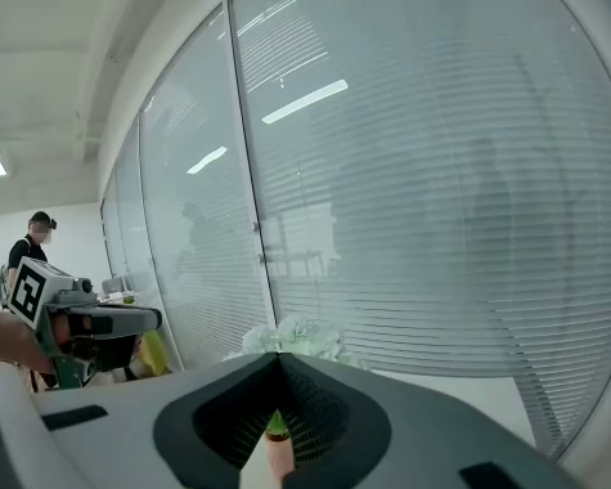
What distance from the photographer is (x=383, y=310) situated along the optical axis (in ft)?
1.51

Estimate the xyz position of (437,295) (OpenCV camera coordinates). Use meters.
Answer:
(0.304, 0.109, 0.394)

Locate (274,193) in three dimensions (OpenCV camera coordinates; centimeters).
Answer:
(-9.2, -15.5, 57.8)

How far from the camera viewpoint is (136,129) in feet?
3.77

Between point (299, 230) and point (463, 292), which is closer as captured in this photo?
point (463, 292)

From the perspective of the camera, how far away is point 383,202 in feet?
1.43

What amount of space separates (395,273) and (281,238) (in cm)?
33.3

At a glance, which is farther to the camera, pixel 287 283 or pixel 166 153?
pixel 166 153

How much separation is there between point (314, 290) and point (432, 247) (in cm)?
32.4

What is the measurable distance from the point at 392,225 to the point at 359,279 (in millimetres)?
155

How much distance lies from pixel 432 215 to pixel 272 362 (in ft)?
1.43

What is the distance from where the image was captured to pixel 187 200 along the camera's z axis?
814 millimetres

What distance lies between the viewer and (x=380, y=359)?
468 mm

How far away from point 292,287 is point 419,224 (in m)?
0.39

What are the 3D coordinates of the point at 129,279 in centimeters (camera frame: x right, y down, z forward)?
(-212.4, 39.3, 177.5)

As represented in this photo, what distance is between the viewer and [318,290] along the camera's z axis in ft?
1.79

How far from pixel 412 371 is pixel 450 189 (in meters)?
0.45

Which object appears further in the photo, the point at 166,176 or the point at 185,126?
the point at 166,176

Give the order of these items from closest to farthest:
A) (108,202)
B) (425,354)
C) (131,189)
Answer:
(425,354) < (131,189) < (108,202)

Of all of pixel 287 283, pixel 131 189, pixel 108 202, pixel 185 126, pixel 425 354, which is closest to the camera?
pixel 425 354

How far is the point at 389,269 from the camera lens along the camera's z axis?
1.463 ft

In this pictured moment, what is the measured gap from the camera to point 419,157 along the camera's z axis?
386 millimetres

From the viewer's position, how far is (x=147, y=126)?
1.03m
